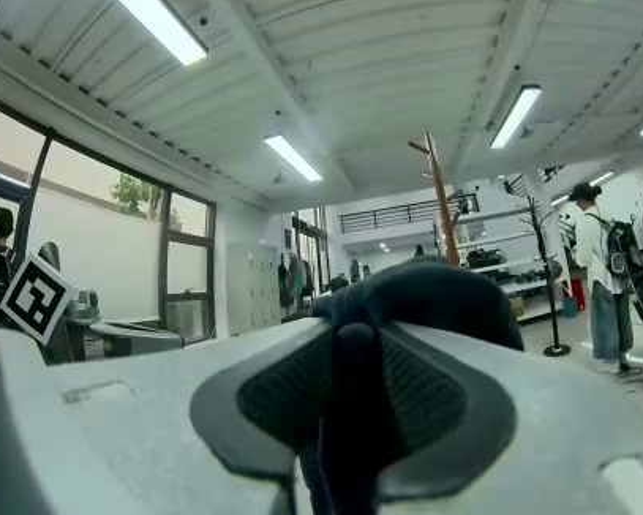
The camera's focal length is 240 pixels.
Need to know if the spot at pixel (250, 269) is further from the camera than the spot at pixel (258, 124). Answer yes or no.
yes

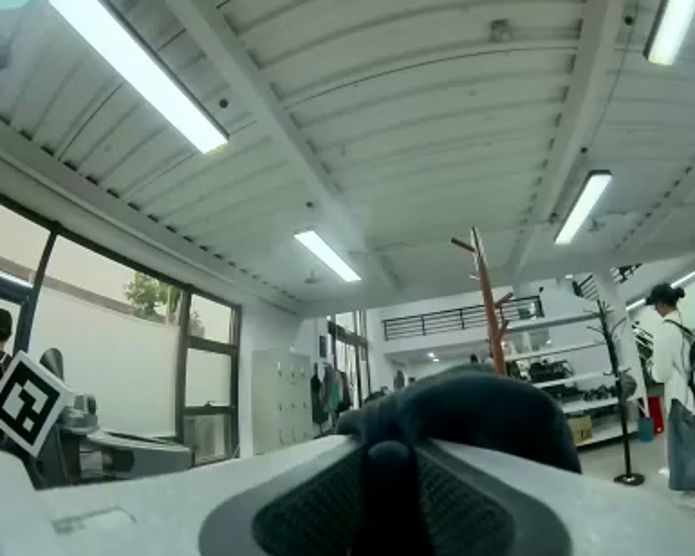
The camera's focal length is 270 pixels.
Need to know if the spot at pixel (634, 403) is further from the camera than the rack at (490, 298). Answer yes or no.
yes

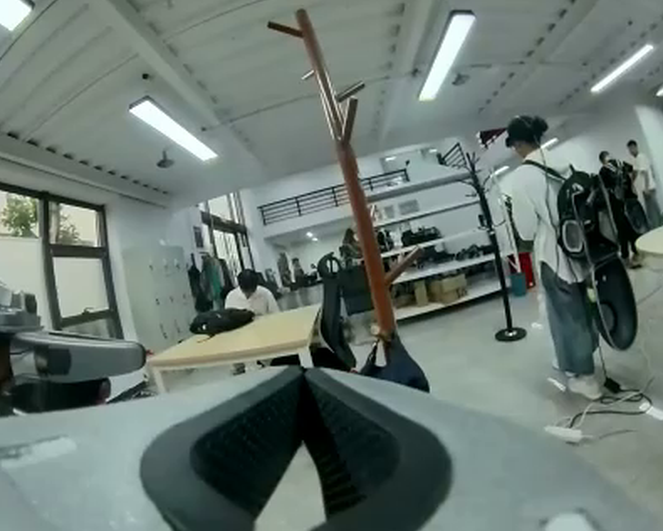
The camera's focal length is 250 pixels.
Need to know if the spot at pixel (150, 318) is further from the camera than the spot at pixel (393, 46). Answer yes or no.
yes

